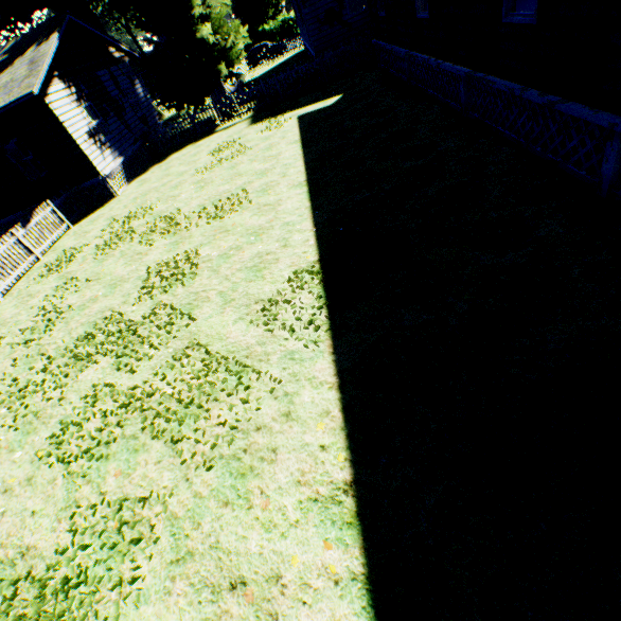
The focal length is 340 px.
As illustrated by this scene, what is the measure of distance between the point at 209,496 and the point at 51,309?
8153 millimetres

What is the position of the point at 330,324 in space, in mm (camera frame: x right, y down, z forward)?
(275, 217, 5003)

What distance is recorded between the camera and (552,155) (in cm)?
595

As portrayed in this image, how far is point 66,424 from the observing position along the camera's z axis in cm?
533

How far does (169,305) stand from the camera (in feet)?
23.0

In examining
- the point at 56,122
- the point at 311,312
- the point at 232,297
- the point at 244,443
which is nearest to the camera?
the point at 244,443

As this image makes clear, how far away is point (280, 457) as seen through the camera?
3771 millimetres

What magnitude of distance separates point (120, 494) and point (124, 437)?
34.0 inches

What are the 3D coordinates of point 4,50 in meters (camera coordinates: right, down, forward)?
(-14.14, -11.98, 15.54)

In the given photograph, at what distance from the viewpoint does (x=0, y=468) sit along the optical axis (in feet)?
17.0

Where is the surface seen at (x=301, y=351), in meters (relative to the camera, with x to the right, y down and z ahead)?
(-0.14, 0.59, 4.82)

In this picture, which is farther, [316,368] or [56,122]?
[56,122]

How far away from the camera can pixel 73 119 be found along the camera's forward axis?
1446cm

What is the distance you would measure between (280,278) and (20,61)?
16793 millimetres

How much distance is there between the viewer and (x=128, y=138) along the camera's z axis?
717 inches

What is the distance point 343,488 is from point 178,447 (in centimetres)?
228

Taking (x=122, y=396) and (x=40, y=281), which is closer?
(x=122, y=396)

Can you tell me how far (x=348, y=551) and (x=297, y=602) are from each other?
566 mm

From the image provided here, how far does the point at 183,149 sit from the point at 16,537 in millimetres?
18739

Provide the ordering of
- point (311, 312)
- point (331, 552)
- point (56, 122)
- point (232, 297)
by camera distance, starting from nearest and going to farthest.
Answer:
point (331, 552) → point (311, 312) → point (232, 297) → point (56, 122)

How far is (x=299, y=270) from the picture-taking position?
245 inches

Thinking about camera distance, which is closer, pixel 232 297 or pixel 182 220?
pixel 232 297

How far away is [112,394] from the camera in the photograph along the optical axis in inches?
216
